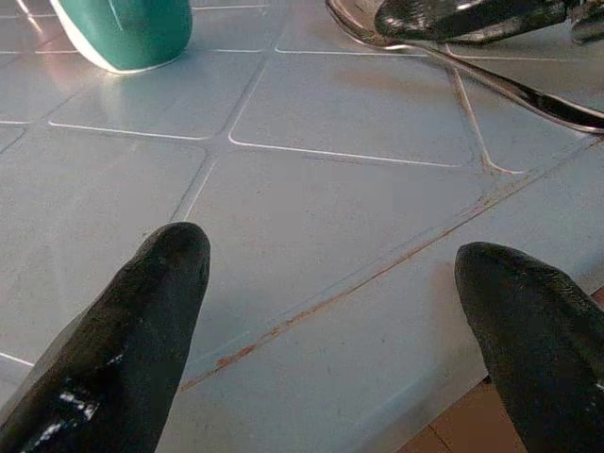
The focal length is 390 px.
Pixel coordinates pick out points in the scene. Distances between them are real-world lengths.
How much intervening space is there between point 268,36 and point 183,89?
0.276ft

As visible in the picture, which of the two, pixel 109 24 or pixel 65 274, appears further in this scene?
pixel 109 24

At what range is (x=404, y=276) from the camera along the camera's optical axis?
111 millimetres

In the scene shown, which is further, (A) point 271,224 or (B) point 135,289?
(A) point 271,224

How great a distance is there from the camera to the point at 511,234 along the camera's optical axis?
11.6 centimetres

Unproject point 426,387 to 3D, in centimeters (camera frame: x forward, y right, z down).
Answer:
(9.1, 2.9, 3.8)

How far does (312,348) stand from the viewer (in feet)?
0.33

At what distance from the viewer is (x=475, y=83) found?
0.18 metres

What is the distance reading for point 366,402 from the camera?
8.9 centimetres

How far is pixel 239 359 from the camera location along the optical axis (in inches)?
3.86

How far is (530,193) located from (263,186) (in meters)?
0.09

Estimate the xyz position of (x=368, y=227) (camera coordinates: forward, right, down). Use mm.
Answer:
(123, 20, 1)

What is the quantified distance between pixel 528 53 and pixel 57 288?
233mm

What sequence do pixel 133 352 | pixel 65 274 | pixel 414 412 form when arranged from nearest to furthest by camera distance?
pixel 133 352, pixel 414 412, pixel 65 274

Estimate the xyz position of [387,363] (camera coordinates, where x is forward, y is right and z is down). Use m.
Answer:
(0.095, 0.020, 0.034)

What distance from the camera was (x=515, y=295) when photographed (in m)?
0.07

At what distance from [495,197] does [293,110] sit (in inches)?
3.91

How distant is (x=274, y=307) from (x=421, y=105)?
117 millimetres

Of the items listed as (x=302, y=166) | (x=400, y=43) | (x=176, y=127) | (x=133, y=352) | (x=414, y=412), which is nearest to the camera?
(x=133, y=352)

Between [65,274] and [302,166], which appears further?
[302,166]

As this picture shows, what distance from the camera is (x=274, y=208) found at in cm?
13.5

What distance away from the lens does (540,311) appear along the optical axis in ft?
0.22

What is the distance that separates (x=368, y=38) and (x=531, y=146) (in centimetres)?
12.1
